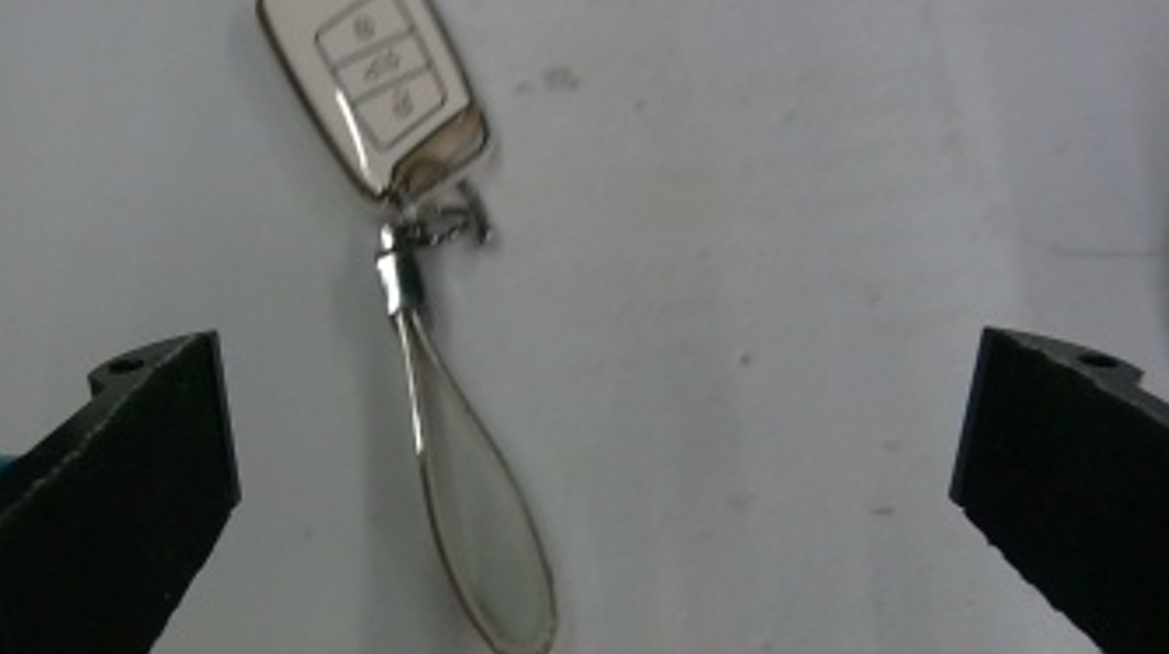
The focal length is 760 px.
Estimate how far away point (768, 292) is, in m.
0.181
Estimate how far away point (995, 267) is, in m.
0.185
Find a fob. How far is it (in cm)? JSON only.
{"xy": [355, 29], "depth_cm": 19.2}
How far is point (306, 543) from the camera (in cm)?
16.4
